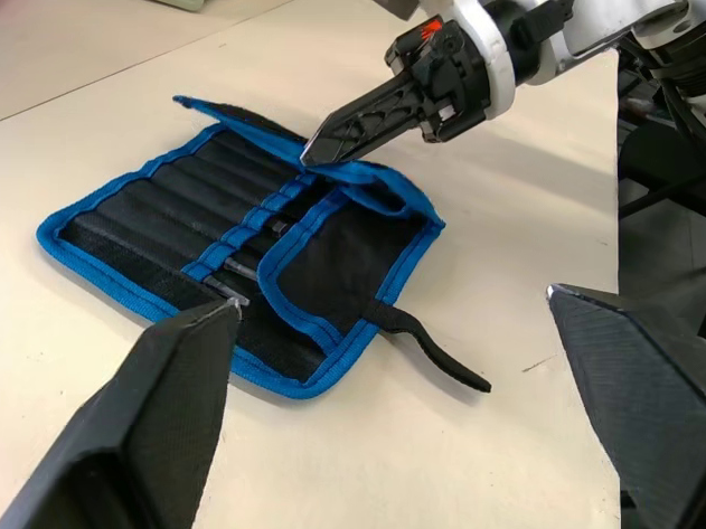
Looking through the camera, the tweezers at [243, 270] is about 22.1 centimeters away.
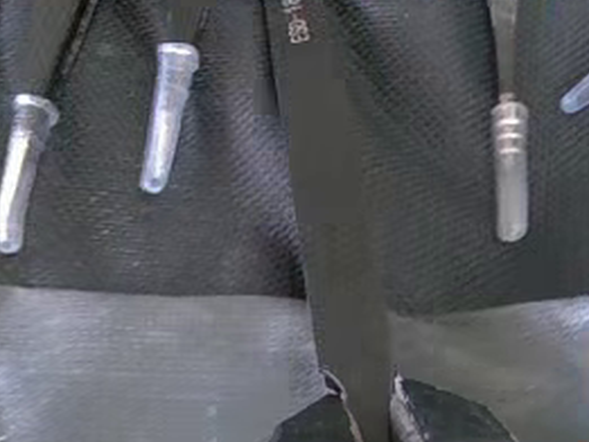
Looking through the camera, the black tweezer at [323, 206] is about 11.9 centimeters away.
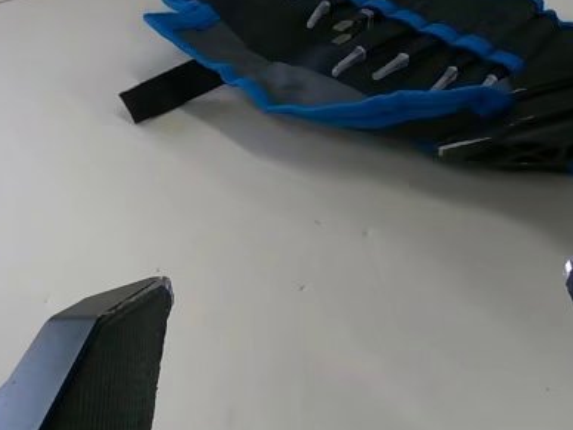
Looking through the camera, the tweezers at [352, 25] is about 27.6 centimeters away.
